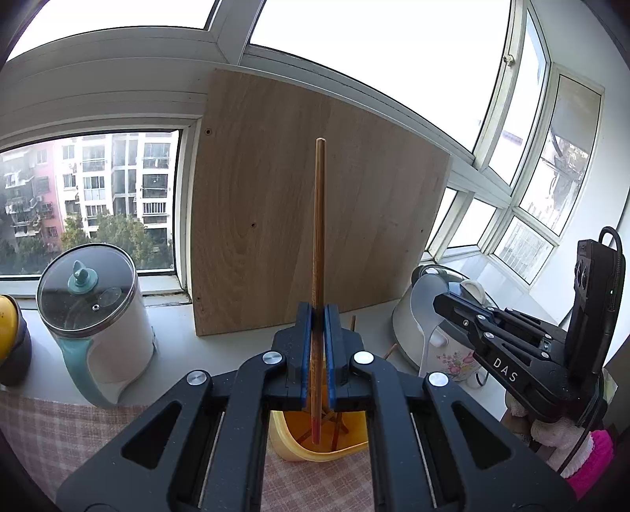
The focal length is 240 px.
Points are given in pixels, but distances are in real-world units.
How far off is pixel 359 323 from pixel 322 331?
0.441 m

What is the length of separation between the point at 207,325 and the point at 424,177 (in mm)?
524

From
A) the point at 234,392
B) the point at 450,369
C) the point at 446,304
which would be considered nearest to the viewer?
the point at 234,392

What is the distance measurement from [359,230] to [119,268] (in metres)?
0.404

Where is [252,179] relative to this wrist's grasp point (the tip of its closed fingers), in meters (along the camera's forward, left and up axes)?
(0.177, 0.085, 0.127)

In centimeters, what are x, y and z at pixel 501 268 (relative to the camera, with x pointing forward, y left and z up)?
(124.1, -120.7, -12.9)

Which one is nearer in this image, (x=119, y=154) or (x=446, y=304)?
(x=446, y=304)

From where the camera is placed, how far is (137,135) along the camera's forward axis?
27.2cm

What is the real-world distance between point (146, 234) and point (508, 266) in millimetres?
1857

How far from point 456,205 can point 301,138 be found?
30.23 inches

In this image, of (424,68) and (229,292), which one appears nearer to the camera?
(229,292)

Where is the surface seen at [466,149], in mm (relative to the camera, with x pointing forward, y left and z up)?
(699, -541, 358)

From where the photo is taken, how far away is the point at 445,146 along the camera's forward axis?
1.994 feet

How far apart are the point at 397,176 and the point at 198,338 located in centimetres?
47.4

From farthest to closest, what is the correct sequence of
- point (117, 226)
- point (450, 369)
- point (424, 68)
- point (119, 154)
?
point (424, 68) → point (450, 369) → point (117, 226) → point (119, 154)

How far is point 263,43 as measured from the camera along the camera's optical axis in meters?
0.283

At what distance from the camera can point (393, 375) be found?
7.1 centimetres

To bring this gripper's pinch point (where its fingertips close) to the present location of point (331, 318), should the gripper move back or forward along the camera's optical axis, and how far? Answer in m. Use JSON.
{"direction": "back", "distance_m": 0.022}

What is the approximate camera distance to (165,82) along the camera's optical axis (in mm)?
203

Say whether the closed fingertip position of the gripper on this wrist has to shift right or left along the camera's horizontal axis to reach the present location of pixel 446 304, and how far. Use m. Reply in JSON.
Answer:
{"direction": "right", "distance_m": 0.109}

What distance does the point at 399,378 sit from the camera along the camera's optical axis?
7.0cm

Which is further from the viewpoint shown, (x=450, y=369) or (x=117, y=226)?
(x=450, y=369)

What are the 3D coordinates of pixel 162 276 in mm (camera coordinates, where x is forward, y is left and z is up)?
(423, 315, -56)

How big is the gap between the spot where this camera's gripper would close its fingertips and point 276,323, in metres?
0.349

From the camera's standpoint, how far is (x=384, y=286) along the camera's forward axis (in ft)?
1.911

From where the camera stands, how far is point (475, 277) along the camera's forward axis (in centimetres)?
99.7
